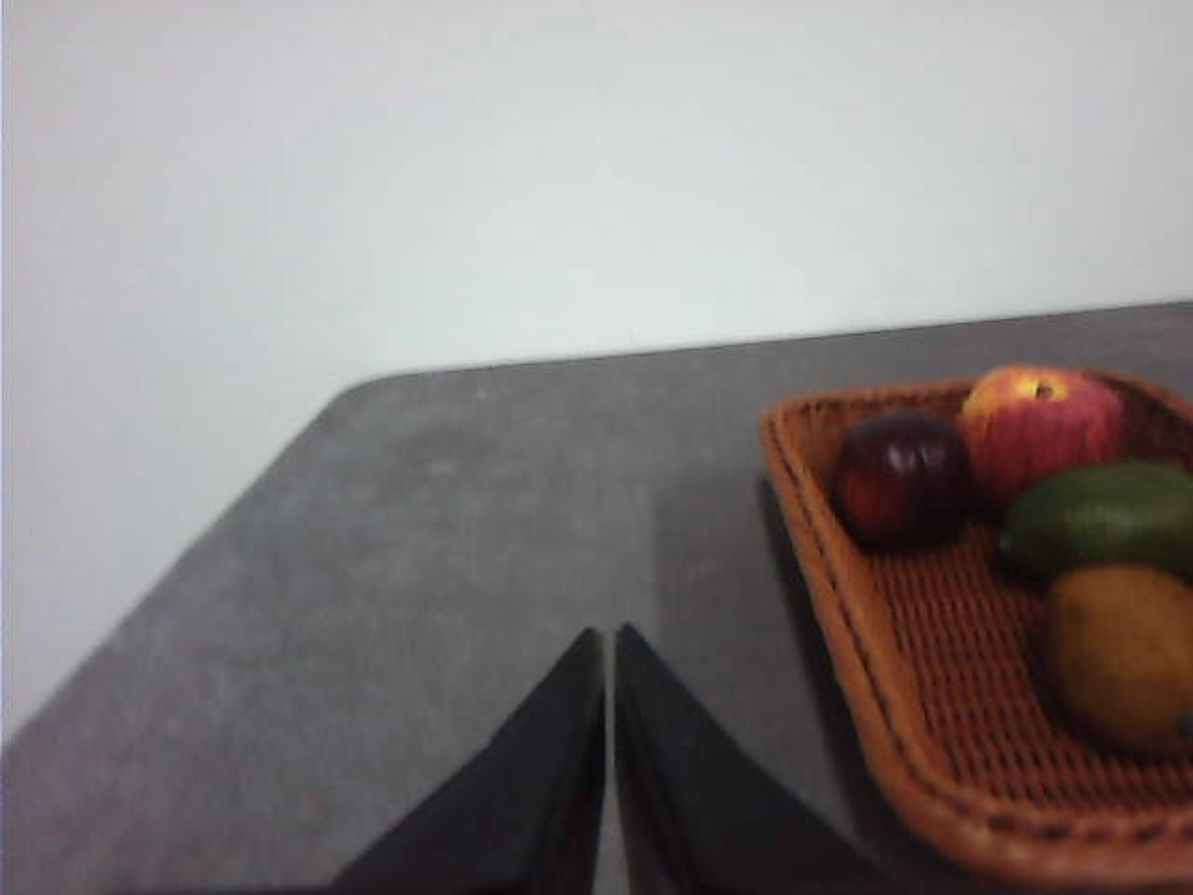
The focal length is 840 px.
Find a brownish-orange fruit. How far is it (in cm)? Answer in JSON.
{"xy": [1119, 657], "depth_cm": 26.4}
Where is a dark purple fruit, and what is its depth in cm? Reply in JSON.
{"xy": [899, 478], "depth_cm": 37.2}
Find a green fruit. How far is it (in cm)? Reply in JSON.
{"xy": [1102, 517], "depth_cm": 32.9}
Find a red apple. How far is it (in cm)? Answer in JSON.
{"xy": [1035, 426], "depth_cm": 37.2}
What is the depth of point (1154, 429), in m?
0.399
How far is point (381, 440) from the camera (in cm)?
62.8
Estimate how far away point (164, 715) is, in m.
0.362
